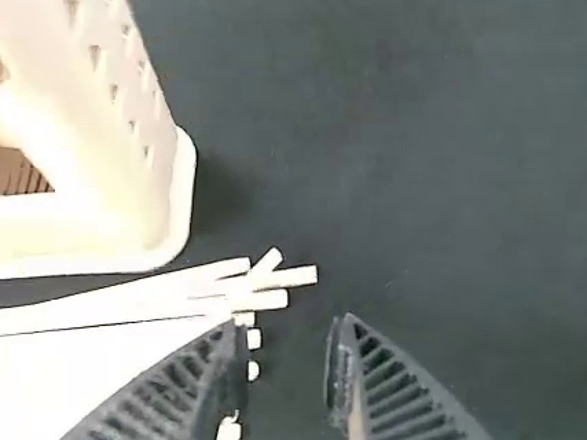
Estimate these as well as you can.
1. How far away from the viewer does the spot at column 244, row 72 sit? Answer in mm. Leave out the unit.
289
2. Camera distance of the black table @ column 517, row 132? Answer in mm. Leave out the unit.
252
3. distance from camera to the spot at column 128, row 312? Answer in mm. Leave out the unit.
238
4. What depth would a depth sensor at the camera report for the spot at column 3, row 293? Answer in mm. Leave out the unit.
252
